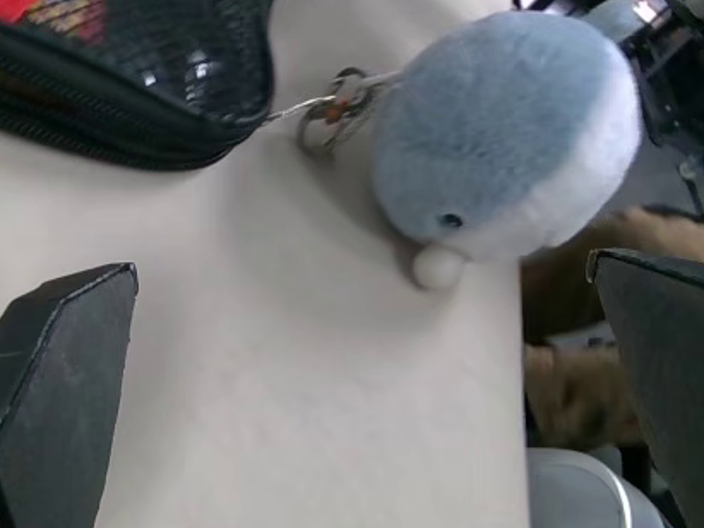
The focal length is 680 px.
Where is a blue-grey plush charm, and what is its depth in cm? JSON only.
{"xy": [509, 132], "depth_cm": 18.0}
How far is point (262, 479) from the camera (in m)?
0.154
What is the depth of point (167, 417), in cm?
15.1
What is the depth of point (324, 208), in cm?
21.6
